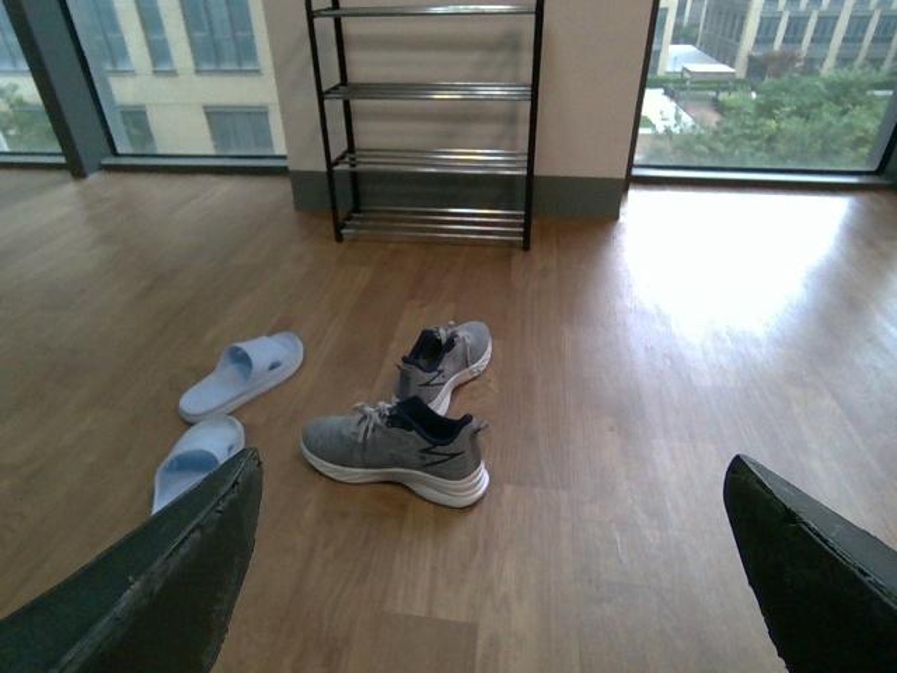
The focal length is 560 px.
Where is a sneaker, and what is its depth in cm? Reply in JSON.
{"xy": [422, 449], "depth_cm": 69.8}
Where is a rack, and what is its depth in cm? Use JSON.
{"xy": [359, 218], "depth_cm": 157.0}
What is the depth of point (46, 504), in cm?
73.4
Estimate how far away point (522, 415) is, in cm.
87.0
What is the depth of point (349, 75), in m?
1.366
